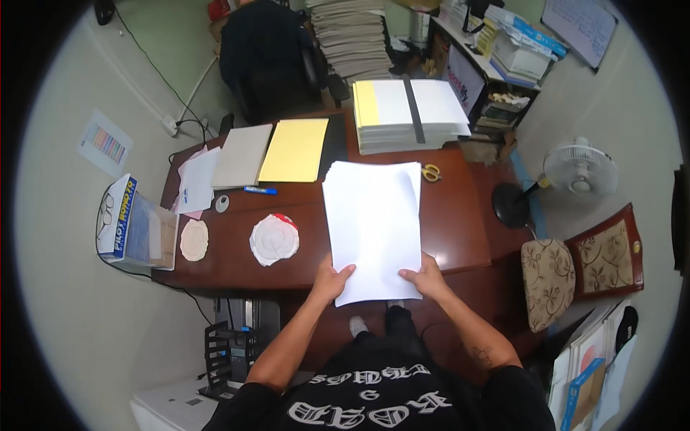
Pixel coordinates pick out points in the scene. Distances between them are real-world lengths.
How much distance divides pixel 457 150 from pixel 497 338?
0.639 meters

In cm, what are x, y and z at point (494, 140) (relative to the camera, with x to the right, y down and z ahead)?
(116.0, -64.1, 142.3)

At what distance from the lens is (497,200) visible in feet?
4.399

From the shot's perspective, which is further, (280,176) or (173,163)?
(173,163)

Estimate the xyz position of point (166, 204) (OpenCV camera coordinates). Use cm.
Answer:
(-87.2, -7.0, 76.7)

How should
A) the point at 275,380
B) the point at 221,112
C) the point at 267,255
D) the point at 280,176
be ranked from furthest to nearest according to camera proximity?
the point at 221,112, the point at 280,176, the point at 267,255, the point at 275,380

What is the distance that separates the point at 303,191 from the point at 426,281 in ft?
1.565

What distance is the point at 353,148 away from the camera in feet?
2.380

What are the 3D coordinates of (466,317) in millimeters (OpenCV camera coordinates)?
(219, 188, 349)

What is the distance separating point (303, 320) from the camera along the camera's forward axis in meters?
0.394

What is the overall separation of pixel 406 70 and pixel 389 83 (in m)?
1.591

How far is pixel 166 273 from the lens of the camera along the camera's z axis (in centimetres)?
67.0

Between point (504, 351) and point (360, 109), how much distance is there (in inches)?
27.80

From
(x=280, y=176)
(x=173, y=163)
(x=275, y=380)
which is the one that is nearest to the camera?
(x=275, y=380)

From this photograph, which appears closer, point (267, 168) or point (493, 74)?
point (267, 168)

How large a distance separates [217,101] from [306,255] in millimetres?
1263

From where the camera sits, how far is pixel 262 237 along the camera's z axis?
2.188 ft

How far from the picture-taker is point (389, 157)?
0.719m

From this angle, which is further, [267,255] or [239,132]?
[239,132]

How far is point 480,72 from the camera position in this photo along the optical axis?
0.973m

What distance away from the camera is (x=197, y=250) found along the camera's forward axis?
0.675m

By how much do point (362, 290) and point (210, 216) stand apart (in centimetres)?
63.7

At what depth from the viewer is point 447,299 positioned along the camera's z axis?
0.386 metres
